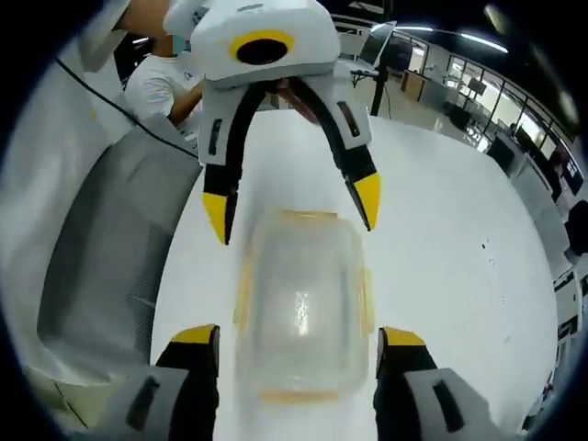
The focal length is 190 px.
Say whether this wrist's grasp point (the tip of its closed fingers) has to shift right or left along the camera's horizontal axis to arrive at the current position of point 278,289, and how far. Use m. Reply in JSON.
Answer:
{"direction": "left", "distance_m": 0.031}

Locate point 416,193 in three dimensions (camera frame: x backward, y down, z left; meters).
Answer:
(-0.324, -0.080, -0.242)

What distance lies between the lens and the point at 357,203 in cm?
13.9

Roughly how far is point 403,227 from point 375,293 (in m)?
0.127

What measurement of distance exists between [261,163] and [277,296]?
261 mm

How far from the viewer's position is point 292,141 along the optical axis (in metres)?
0.410

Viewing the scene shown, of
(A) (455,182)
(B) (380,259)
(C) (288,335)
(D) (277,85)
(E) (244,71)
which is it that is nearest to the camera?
(E) (244,71)

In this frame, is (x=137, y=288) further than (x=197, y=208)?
No

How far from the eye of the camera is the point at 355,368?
0.174 metres

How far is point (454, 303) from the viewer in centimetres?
20.6

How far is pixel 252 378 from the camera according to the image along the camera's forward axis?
17.0cm

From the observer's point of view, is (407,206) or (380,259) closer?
(380,259)

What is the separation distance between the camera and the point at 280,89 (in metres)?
0.123

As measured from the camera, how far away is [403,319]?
204mm

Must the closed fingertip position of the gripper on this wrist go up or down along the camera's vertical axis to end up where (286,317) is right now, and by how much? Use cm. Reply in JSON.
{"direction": "down", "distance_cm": 4.2}

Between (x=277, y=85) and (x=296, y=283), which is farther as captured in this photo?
(x=296, y=283)

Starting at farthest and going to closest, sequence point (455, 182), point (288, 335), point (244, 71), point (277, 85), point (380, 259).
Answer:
point (455, 182)
point (380, 259)
point (288, 335)
point (277, 85)
point (244, 71)

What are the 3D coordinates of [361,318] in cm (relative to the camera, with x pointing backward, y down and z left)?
(-20.7, 10.2, -8.0)

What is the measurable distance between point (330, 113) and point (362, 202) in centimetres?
6.7

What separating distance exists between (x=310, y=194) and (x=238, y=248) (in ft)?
0.479

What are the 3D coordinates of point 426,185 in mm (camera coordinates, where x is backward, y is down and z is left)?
(-341, -105, -286)

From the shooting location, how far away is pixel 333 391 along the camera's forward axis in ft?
0.524

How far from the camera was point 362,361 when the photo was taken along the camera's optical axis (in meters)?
0.178

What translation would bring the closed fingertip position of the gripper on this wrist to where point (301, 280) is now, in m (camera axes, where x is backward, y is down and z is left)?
(-0.108, 0.003, 0.003)

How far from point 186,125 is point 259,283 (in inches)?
32.01

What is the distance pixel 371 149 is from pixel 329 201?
214 millimetres

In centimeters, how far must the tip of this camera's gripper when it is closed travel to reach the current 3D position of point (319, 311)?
9.5
